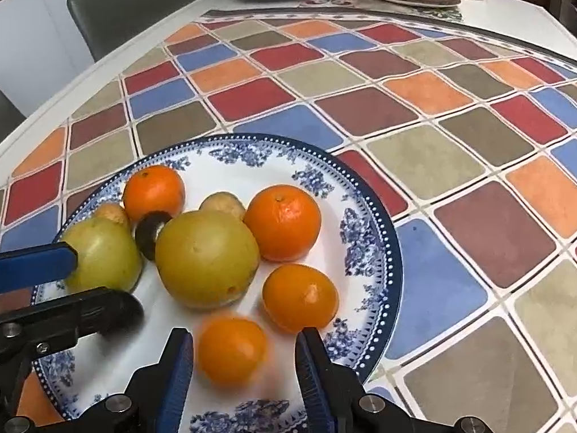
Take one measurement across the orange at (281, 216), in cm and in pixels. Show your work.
Actual span ≈ 3.8 cm
Edges: (267, 188), (302, 255)
Span in the image = √((302 − 267)² + (255 − 188)²) = 76 px
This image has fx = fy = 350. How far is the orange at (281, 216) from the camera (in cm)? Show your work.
Depth = focal length × actual span ÷ span in the image = 350 × 3.8 ÷ 76 = 17.5 cm
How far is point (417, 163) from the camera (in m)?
0.218
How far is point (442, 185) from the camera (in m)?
0.202
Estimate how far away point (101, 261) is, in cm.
17.0
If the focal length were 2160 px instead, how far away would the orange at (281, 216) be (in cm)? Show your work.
Depth = focal length × actual span ÷ span in the image = 2160 × 3.8 ÷ 76 = 108.0 cm
